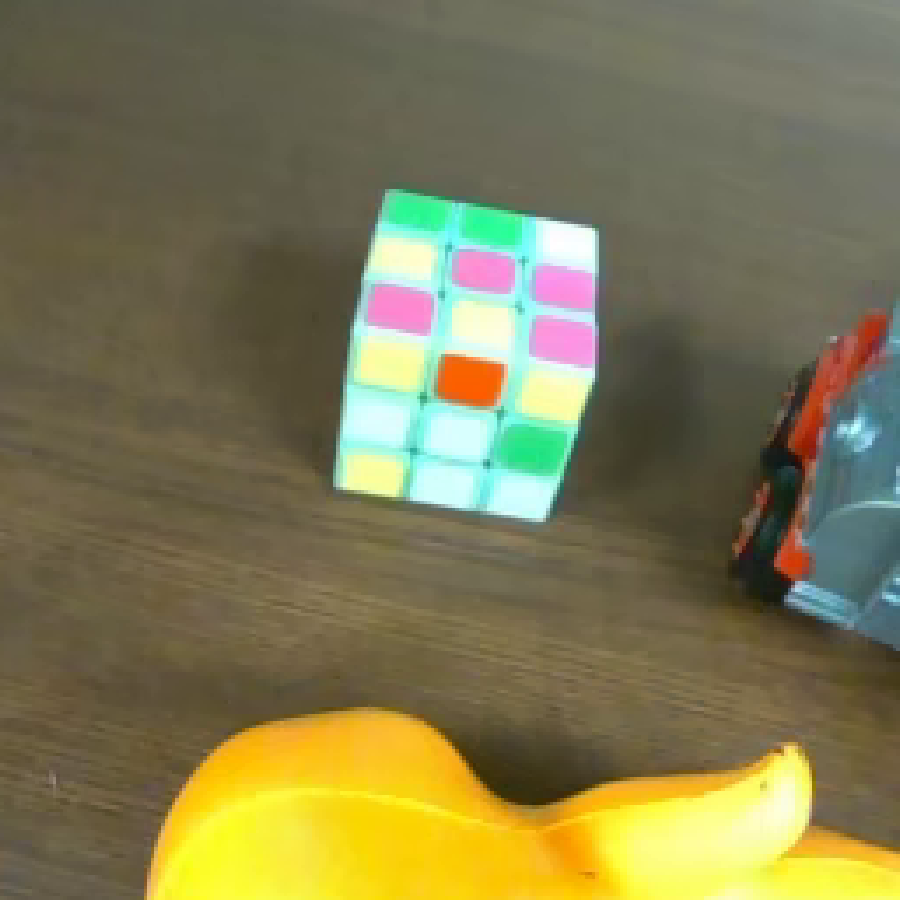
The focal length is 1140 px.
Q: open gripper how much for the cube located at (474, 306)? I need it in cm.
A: Around 5.6 centimeters.
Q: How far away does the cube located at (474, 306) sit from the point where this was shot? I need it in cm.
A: Around 26.3 centimeters.
